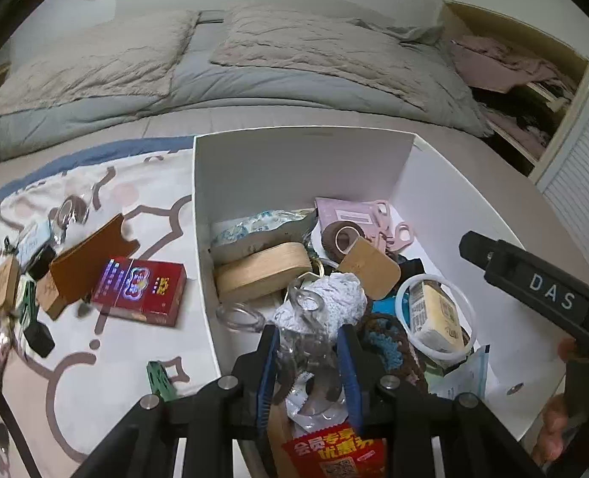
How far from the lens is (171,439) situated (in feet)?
0.19

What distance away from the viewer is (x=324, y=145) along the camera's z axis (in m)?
0.27

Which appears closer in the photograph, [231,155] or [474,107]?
[231,155]

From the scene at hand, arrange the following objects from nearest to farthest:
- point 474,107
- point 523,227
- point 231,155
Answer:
1. point 231,155
2. point 523,227
3. point 474,107

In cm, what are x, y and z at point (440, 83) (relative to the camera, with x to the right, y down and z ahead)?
(54.3, -61.8, 76.0)

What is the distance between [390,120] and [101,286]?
77.8 cm

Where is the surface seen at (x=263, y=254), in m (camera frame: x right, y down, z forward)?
(-0.025, 0.012, 0.213)

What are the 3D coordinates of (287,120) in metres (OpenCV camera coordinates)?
(-0.018, -0.272, 0.558)

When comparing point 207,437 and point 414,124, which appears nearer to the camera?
point 207,437

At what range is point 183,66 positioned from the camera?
1.766 feet

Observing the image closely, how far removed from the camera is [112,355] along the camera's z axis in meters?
0.17

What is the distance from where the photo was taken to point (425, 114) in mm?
723

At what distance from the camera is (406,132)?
0.917 ft

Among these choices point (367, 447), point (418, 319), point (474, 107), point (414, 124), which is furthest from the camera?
point (474, 107)

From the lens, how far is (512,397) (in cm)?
14.2

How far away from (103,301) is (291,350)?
0.600ft

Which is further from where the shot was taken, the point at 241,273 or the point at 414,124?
the point at 414,124

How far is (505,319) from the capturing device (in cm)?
19.2

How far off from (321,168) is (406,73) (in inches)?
27.31

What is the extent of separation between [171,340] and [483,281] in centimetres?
31.2

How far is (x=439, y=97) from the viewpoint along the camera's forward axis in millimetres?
733

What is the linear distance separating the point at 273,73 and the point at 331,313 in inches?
25.78

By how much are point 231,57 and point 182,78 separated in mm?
138
